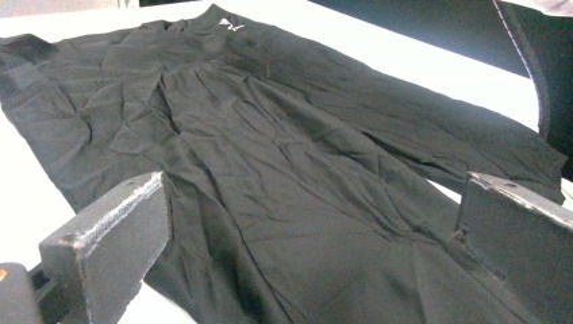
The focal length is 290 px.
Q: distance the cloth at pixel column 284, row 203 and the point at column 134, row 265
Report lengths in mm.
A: about 127 mm
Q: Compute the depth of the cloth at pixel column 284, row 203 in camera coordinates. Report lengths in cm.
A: about 19.1 cm
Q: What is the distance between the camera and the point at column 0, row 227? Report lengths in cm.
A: about 15.1 cm
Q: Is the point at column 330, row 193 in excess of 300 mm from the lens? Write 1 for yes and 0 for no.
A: 0
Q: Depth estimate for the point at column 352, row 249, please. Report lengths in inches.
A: about 6.7 in
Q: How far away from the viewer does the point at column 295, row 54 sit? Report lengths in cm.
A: about 37.9 cm
